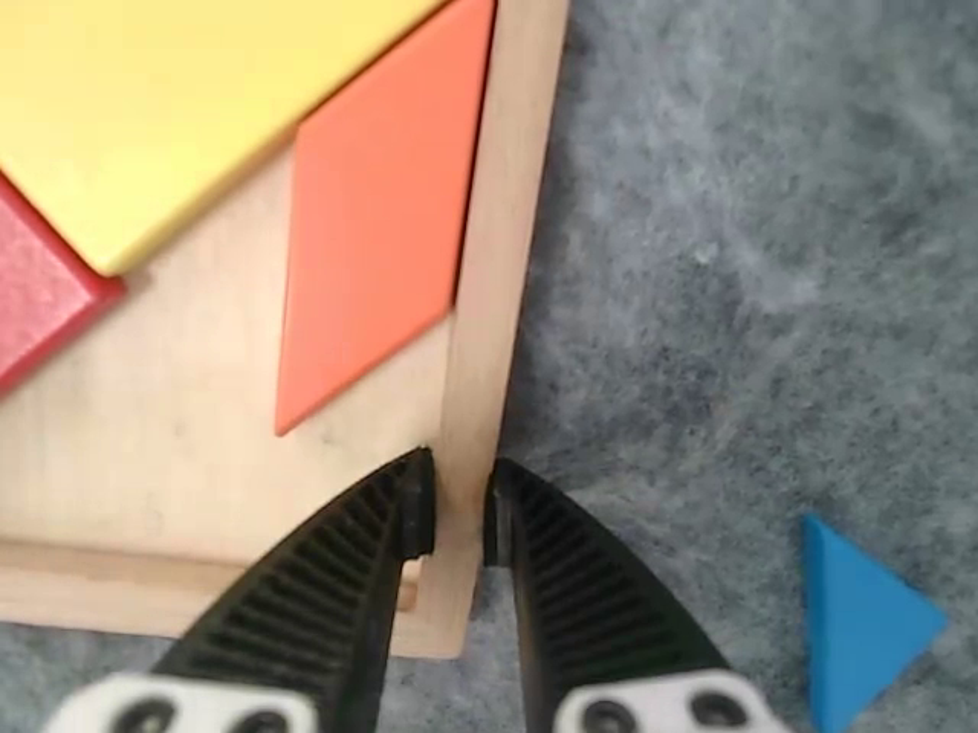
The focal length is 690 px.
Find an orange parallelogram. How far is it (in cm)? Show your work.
Location: (382, 231)
Endpoints: (293, 204), (464, 228)
Span in the image = √((464 − 293)² + (228 − 204)²) = 173 px
Real span ≈ 2.7 cm
Distance from the camera = focal length × real span ÷ span in the image = 690 × 2.7 ÷ 173 = 10.8 cm
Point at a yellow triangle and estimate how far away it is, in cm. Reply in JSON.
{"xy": [184, 109], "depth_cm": 10.3}
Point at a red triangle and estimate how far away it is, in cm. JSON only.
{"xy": [38, 297], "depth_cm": 10.8}
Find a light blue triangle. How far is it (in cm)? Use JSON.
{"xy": [856, 617], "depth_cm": 13.0}
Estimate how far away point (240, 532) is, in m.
0.125
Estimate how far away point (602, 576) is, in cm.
9.0
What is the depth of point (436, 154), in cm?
10.4
